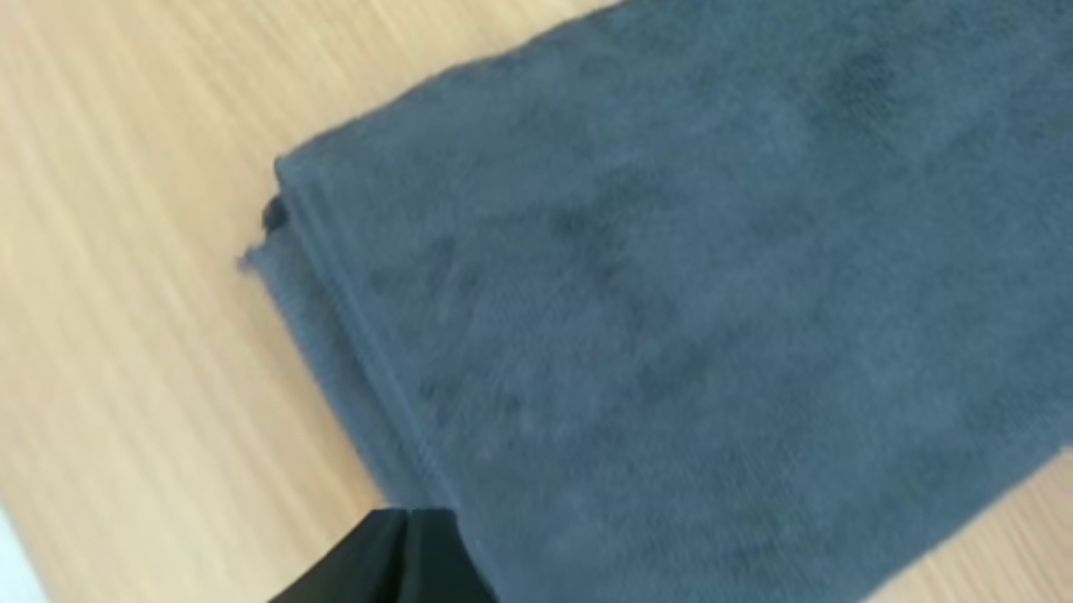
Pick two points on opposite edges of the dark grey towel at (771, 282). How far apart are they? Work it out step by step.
Actual span ≈ 19.5 cm
Edge pixels: (616, 6), (922, 549)
Span in pixels = sqrt((922 - 616)^2 + (549 - 6)^2) = 623 px
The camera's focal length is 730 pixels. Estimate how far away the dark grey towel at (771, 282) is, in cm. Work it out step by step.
Depth = focal length * actual span / span in pixels = 730 * 19.5 / 623 = 22.8 cm
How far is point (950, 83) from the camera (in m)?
0.245
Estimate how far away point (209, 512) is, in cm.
19.7
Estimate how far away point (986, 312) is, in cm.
23.5
